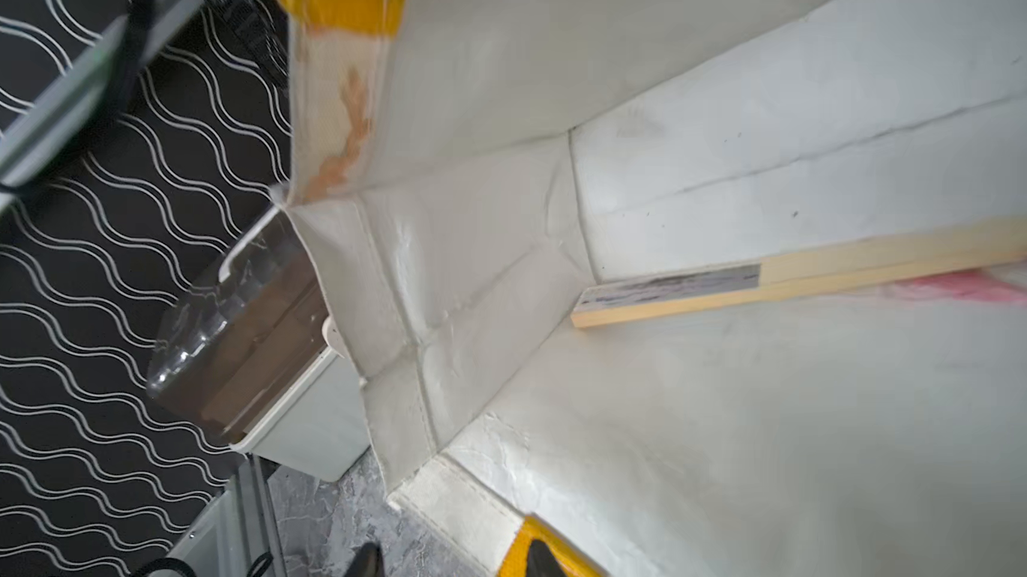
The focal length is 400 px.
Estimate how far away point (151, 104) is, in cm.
41.4
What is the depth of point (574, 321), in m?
0.27
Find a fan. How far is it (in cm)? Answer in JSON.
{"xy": [799, 276], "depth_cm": 20.8}
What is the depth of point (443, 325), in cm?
21.1
